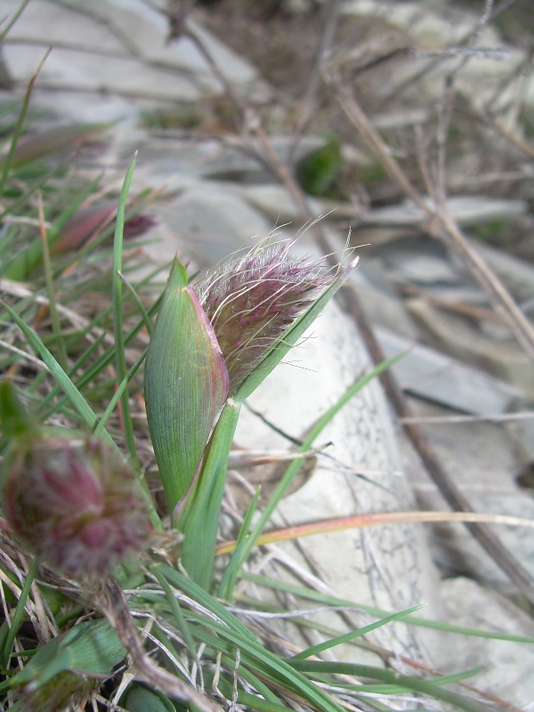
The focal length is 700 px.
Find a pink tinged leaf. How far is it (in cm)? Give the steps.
Position in the image: (182, 384)
Endpoints: (172, 511), (182, 265)
Size in pixels = sqrt((182 - 172)^2 + (511 - 265)^2) = 246 px
Actual size ≈ 2.8 cm
Depth = focal length * actual size / size in pixels = 700 * 2.8 / 246 = 8.0 cm
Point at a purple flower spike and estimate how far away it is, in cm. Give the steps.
Position in the image: (256, 303)
Endpoints: (222, 354), (292, 242)
Size in pixels = sqrt((292 - 222)^2 + (354 - 242)^2) = 132 px
Actual size ≈ 1.5 cm
Depth = focal length * actual size / size in pixels = 700 * 1.5 / 132 = 8.0 cm
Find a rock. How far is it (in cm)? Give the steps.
Position in the image: (345, 480)
Endpoints: (305, 335), (396, 651)
Size in pixels = sqrt((396 - 305)^2 + (651 - 335)^2) = 329 px
Actual size ≈ 5.8 cm
Depth = focal length * actual size / size in pixels = 700 * 5.8 / 329 = 12.3 cm
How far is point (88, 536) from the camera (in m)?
0.06
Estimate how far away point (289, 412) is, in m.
0.12
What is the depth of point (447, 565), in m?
0.15
